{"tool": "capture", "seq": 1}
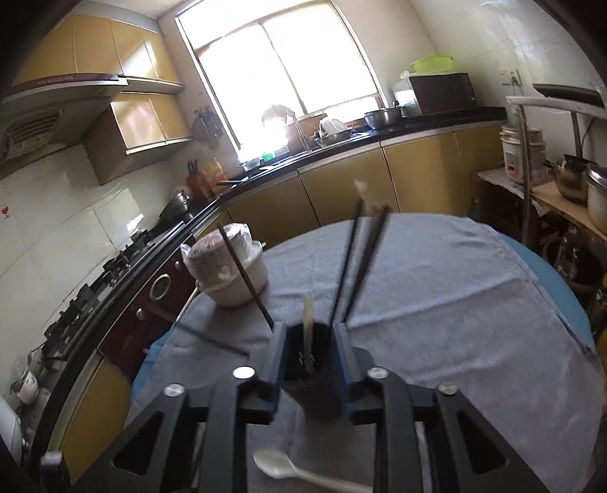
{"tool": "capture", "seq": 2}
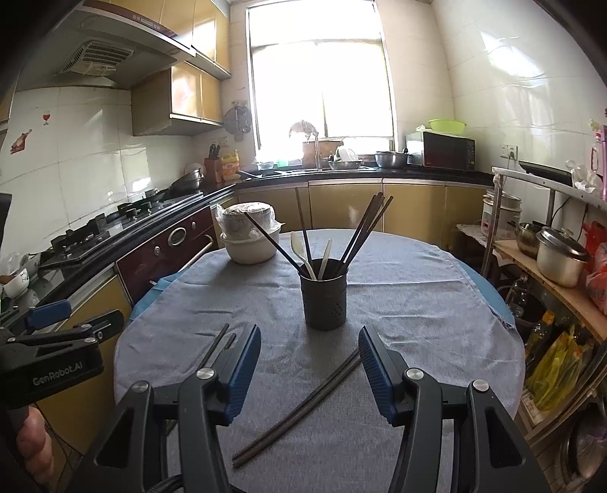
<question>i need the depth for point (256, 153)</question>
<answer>Approximately 170 centimetres.</answer>
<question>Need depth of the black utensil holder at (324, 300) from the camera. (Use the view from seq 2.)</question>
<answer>Approximately 36 centimetres.</answer>
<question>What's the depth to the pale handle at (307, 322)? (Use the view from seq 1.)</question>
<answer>Approximately 24 centimetres.</answer>
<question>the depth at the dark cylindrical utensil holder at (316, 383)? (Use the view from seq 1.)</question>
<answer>Approximately 18 centimetres.</answer>
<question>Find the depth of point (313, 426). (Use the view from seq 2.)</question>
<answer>Approximately 23 centimetres.</answer>
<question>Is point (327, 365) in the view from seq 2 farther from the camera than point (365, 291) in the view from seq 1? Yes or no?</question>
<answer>No.</answer>
